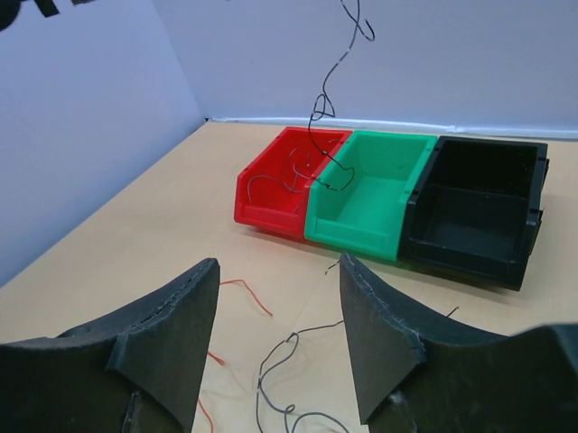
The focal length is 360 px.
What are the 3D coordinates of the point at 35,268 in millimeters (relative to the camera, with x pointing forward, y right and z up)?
(604, -437, -85)

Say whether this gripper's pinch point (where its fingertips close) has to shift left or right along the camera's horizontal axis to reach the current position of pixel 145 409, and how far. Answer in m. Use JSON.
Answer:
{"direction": "left", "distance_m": 0.026}

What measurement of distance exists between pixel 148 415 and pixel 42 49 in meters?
0.760

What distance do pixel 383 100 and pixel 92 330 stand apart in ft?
2.226

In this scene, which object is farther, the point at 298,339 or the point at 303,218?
the point at 303,218

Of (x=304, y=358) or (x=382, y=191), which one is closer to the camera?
(x=304, y=358)

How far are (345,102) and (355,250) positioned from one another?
39.5 cm

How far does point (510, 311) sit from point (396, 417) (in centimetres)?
34.4

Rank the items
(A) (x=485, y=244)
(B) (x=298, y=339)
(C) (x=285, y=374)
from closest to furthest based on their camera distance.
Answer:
(C) (x=285, y=374) < (B) (x=298, y=339) < (A) (x=485, y=244)

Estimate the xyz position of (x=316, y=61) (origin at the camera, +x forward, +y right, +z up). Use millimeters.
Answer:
(684, 50, 303)

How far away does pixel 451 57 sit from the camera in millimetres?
560

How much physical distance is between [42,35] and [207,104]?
0.372 meters

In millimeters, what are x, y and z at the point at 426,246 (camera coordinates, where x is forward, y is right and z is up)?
(380, 145, -30)

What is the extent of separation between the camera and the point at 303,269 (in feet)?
1.498

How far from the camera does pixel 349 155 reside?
0.504m

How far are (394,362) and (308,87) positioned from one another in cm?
72.7

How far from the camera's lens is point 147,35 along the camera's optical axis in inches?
30.60

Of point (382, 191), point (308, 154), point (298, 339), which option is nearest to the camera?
point (298, 339)

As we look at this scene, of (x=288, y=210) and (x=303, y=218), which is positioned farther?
(x=288, y=210)

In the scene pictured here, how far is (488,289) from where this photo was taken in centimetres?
37.3

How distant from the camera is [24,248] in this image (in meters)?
0.650

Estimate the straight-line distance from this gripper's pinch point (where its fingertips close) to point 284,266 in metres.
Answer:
0.321

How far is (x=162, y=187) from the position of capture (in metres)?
0.705

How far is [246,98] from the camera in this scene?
840 millimetres

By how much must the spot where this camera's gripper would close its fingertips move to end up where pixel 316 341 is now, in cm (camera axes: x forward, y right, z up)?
(22.7, 3.2, -11.0)

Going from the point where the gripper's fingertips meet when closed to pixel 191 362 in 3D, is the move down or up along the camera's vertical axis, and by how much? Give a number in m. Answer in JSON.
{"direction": "down", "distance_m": 0.024}

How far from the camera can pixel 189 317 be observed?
0.104 m
